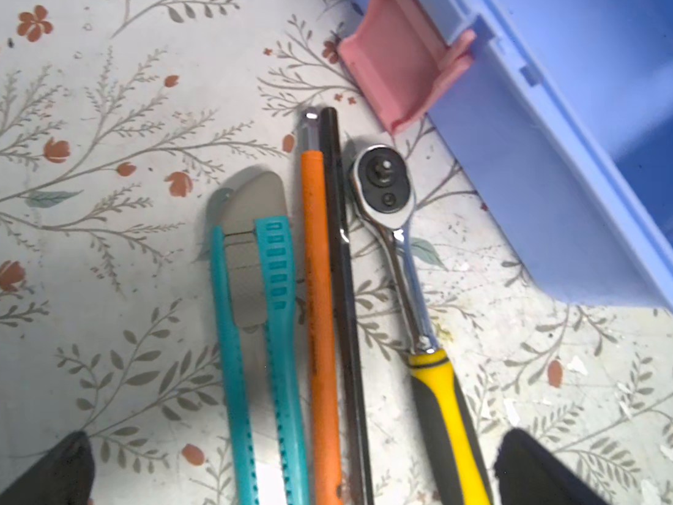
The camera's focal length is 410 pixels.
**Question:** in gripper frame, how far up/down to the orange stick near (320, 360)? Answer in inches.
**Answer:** 1.2 down

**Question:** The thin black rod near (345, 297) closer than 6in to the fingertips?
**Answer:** yes

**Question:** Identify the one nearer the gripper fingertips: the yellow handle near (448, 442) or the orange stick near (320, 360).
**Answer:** orange stick

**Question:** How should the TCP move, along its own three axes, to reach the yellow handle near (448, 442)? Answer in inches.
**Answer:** 2.4 to the right, then 2.2 down, then 1.7 forward

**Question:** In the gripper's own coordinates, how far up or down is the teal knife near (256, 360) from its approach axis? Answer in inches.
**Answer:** 1.3 down

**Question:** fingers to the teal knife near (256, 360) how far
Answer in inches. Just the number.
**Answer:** 2.9

